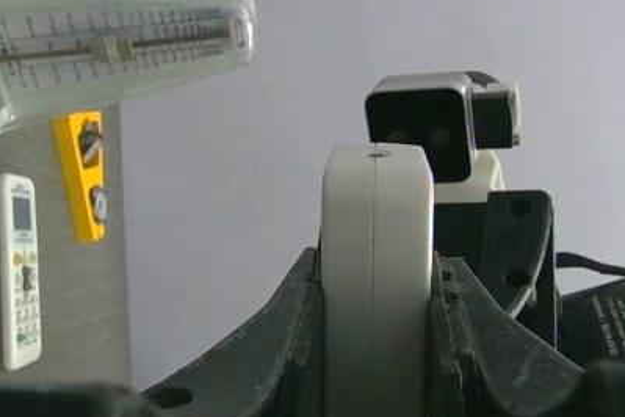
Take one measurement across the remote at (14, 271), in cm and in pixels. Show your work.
Physical size: about 13.0 cm
Opposite edges: (11, 174), (18, 367)
Size in pixels = sqrt((18 - 11)^2 + (367 - 174)^2) = 193 px
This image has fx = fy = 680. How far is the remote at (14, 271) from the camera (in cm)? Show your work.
Distance from the camera = focal length * physical size / size in pixels = 680 * 13.0 / 193 = 45.8 cm
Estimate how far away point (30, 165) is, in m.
0.549
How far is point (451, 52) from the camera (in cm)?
94.0
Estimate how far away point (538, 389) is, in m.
0.075
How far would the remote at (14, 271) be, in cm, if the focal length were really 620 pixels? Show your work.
Distance from the camera = focal length * physical size / size in pixels = 620 * 13.0 / 193 = 41.8 cm
